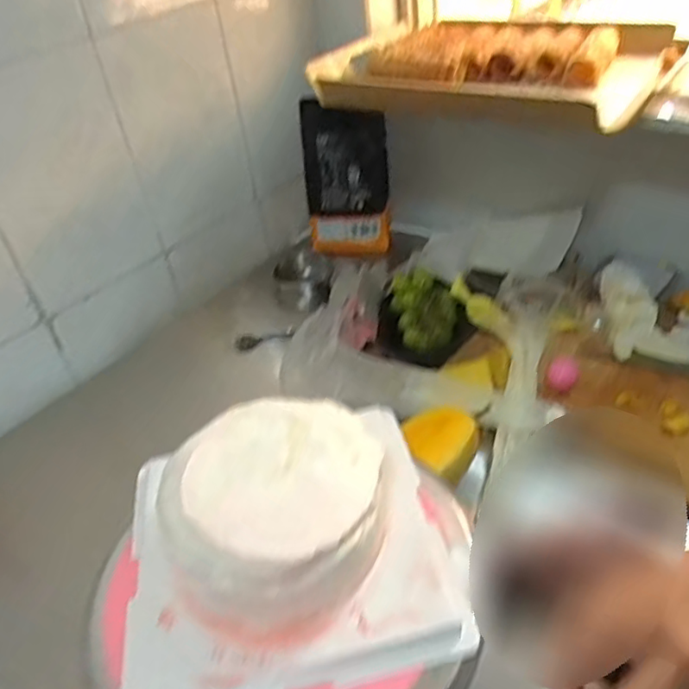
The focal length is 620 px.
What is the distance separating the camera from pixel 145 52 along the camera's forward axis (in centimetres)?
79.9

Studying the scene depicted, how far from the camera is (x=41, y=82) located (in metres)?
0.728

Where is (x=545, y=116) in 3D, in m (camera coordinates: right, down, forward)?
(0.216, -0.245, 0.666)

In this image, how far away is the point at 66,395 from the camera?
869 mm

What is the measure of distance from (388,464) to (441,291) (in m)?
0.395

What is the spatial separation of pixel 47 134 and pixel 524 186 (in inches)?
25.81

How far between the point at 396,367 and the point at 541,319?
200mm

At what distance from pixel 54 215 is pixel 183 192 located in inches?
7.48

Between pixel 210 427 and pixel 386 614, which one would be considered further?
pixel 210 427

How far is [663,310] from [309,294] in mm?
500

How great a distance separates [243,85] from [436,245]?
38.5 centimetres

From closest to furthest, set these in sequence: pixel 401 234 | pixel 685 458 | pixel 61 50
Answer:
pixel 685 458
pixel 61 50
pixel 401 234

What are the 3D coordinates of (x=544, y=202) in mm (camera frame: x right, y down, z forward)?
(302, -215, 935)

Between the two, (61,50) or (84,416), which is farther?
(84,416)

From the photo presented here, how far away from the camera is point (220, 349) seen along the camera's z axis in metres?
1.010

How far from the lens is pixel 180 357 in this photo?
0.975 metres

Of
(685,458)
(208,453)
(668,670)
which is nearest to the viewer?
(668,670)

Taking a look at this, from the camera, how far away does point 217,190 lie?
950 mm

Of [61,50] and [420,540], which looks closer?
[420,540]

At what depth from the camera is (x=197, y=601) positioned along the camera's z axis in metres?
0.431

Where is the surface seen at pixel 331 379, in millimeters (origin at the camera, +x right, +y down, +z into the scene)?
(-15, 42, 751)

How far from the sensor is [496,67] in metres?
0.760

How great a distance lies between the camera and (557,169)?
866mm
